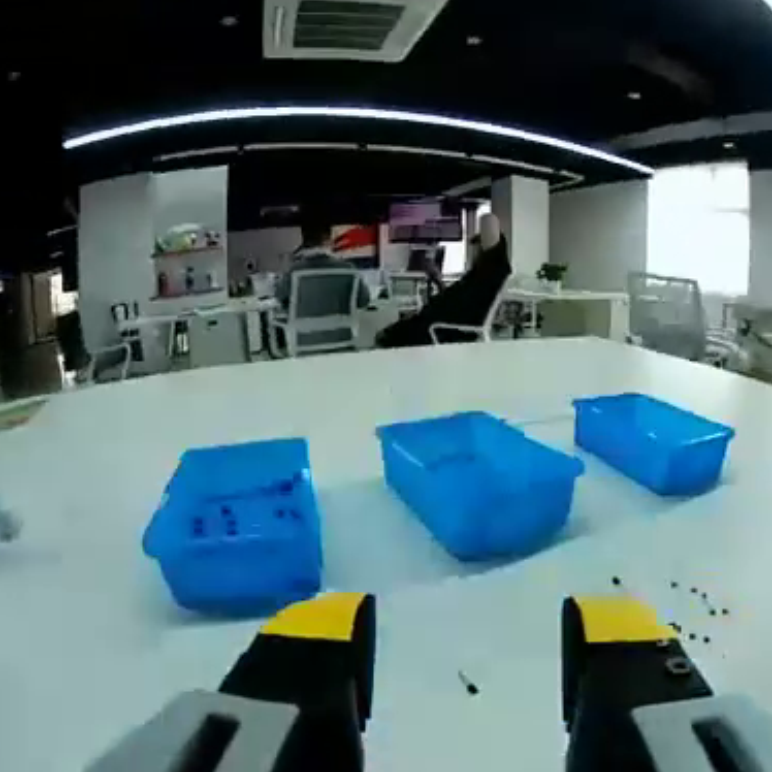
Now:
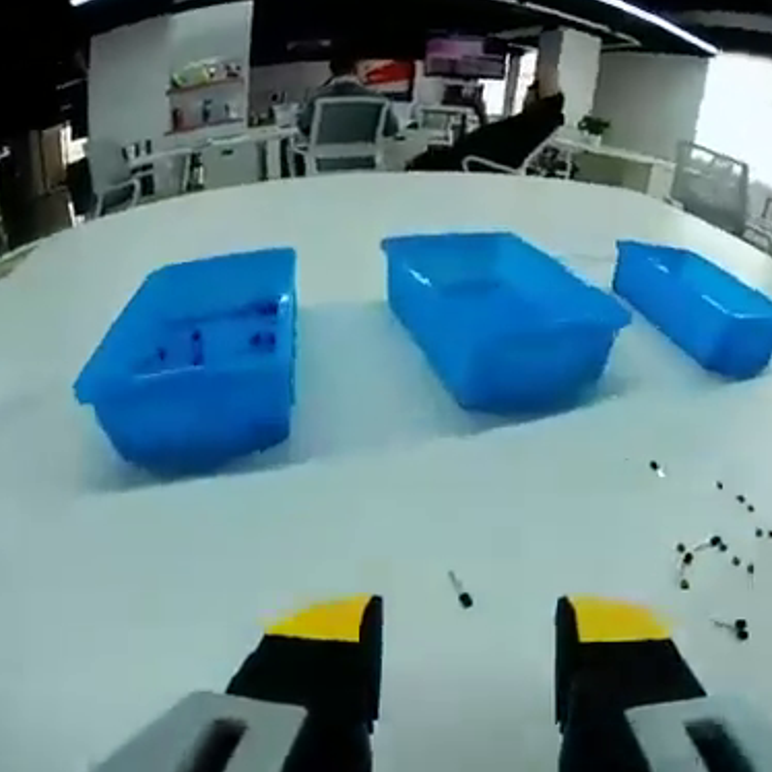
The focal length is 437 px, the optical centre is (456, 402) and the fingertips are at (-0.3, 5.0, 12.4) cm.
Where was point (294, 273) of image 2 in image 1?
[307, 459]
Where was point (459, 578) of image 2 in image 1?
[467, 676]
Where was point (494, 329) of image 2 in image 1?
[475, 495]
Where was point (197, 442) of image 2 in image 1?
[244, 593]
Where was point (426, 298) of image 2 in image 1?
[418, 475]
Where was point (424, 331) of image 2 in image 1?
[417, 499]
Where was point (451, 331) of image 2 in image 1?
[440, 499]
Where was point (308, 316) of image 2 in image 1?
[319, 493]
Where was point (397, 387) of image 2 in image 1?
[399, 543]
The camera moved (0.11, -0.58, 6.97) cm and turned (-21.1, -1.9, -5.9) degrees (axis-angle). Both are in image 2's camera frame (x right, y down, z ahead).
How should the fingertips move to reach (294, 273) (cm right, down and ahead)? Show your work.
Match in image 1: (307, 459)
Lens distortion: too large to triangulate
Estimated depth ≈ 28.7 cm
Right of the camera ≈ -11.6 cm
Down from the camera ≈ -9.2 cm
Offset = (right, down, depth) − fingertips = (-11.6, -9.2, 28.7) − (-0.3, 5.0, 12.4) = (-11.3, -14.2, 16.3) cm
Between the fingers? no
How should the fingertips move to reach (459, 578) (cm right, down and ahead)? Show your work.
Match in image 1: (467, 676)
Lens distortion: too large to triangulate
Estimated depth ≈ 16.9 cm
Right of the camera ≈ 0.1 cm
Down from the camera ≈ 7.2 cm
Offset = (right, down, depth) − fingertips = (0.1, 7.2, 16.9) − (-0.3, 5.0, 12.4) = (0.4, 2.2, 4.5) cm
Between the fingers? no
